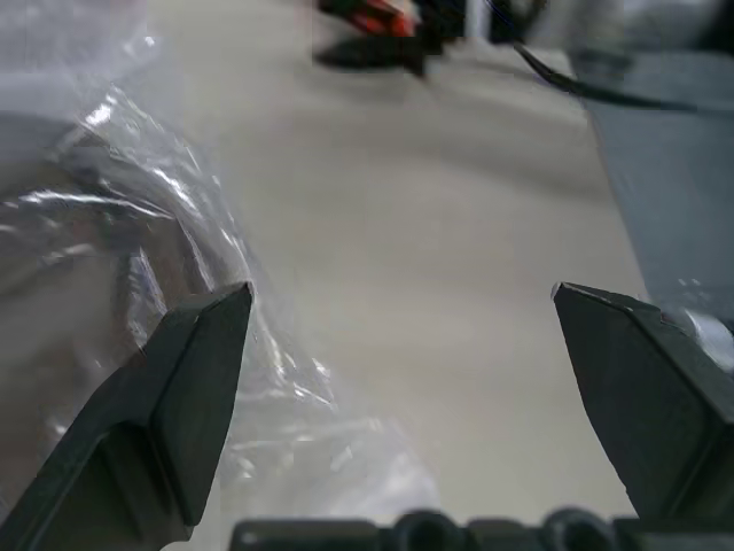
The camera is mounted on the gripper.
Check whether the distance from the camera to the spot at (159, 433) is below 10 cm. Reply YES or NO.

YES

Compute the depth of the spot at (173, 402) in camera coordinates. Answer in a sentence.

The spot at (173, 402) lies at roughly 6.3 cm from the camera.

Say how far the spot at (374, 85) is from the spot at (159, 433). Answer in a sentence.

The estimated distance from the spot at (159, 433) to the spot at (374, 85) is 33.9 cm.

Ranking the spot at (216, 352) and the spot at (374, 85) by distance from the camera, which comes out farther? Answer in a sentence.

Of the pair the spot at (216, 352) and the spot at (374, 85), the one farther out is the spot at (374, 85).

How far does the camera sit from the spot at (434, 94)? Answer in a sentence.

The depth at the spot at (434, 94) is 35.1 cm.

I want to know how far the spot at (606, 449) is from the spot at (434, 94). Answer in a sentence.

Going straight from the spot at (606, 449) to the spot at (434, 94) covers 32.1 cm.

